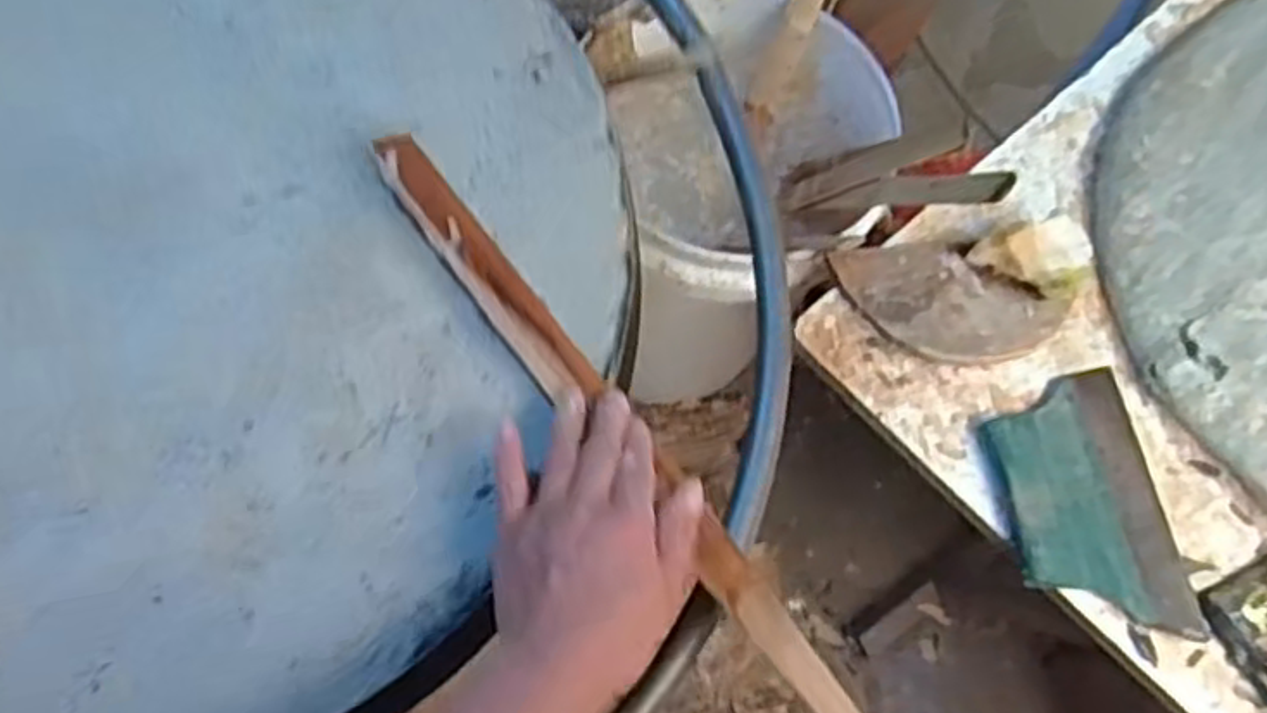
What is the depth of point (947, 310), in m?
0.77
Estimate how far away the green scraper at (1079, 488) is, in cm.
72.1
